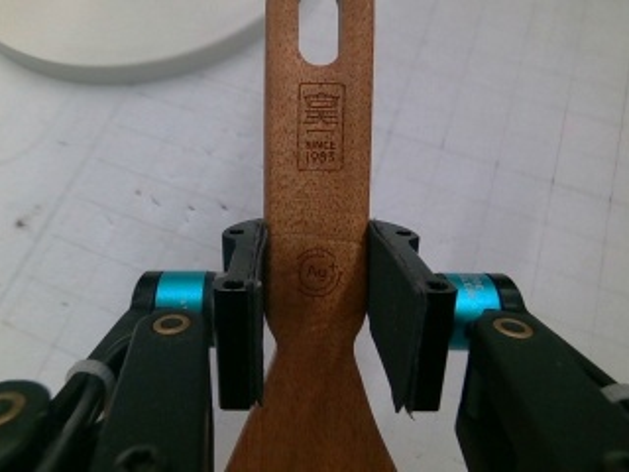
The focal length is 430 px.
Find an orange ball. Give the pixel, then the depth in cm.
I can't spot any orange ball.
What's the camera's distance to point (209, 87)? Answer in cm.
20.3 cm
